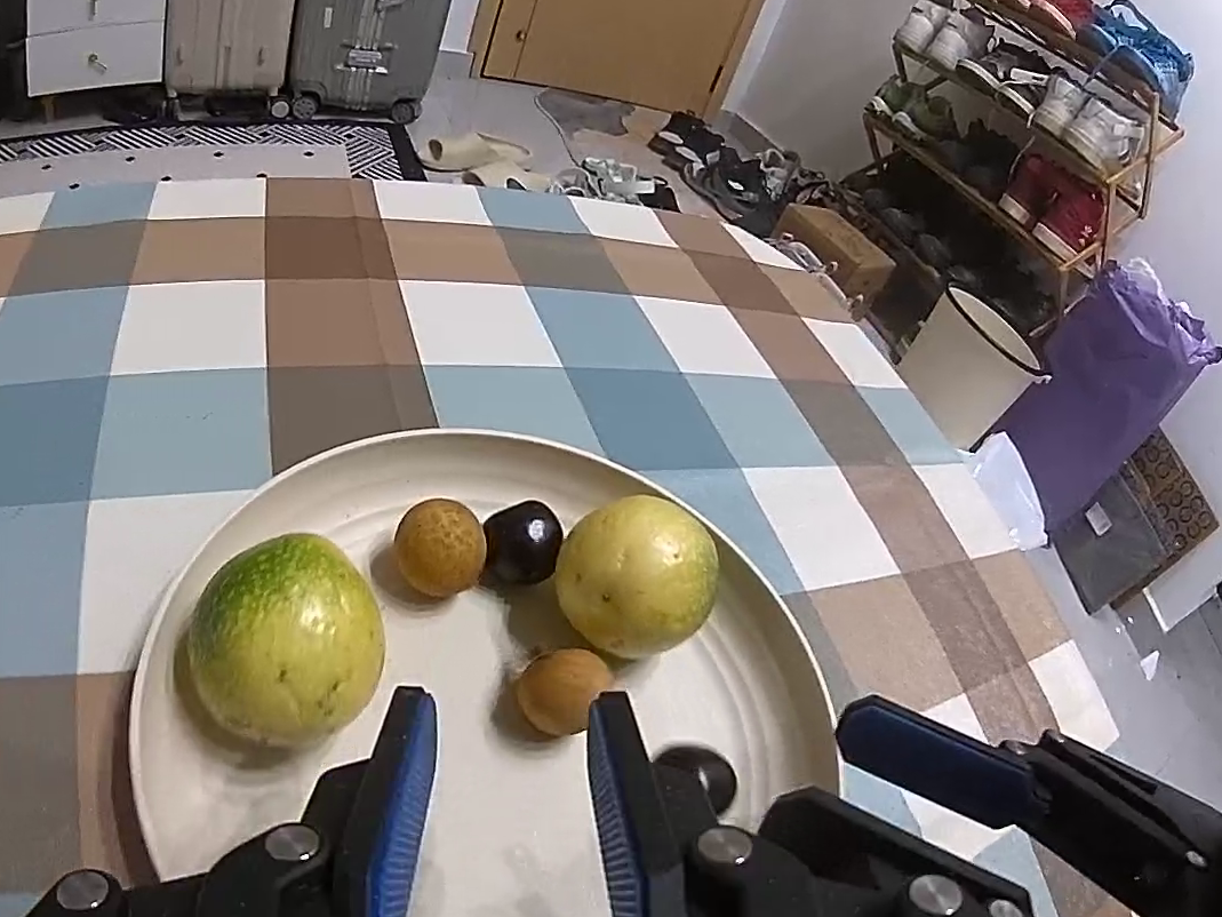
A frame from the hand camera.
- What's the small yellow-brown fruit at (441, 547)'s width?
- The true width of the small yellow-brown fruit at (441, 547) is 26 mm.
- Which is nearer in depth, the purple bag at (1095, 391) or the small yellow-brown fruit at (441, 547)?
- Of the small yellow-brown fruit at (441, 547) and the purple bag at (1095, 391), the one nearer the lens is the small yellow-brown fruit.
